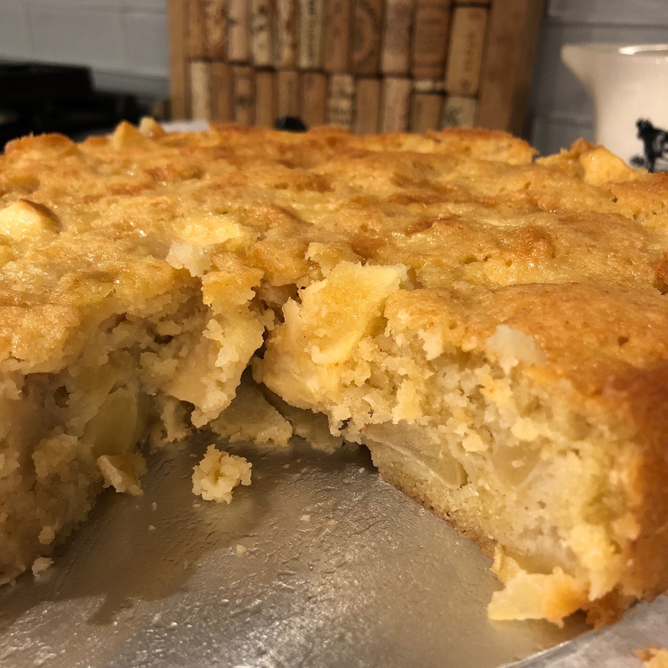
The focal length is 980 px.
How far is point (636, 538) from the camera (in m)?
0.206
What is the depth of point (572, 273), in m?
0.245
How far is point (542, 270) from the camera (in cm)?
24.6
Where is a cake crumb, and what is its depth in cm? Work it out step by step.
Pixel: (219, 475)
Edge pixels: (192, 488), (248, 461)
Size in pixels = sqrt((248 - 192)**2 + (488 - 461)**2) = 62 px
Real size ~ 1.6 cm
Distance from the camera = focal length * real size / size in pixels = 980 * 1.6 / 62 = 25.3 cm
